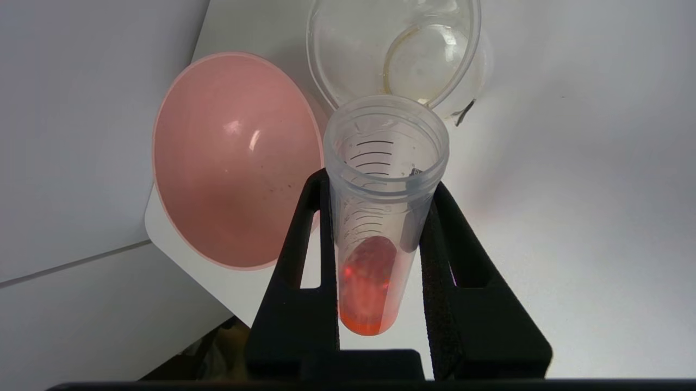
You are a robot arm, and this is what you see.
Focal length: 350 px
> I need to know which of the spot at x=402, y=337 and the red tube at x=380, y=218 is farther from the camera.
the spot at x=402, y=337
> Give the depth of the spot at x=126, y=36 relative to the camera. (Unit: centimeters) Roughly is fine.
27cm
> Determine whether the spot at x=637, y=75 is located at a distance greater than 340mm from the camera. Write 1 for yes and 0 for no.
0
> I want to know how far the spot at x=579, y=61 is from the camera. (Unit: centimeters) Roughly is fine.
22cm
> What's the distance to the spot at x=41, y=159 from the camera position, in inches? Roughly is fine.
11in
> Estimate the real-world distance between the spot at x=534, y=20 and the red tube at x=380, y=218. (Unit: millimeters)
202mm
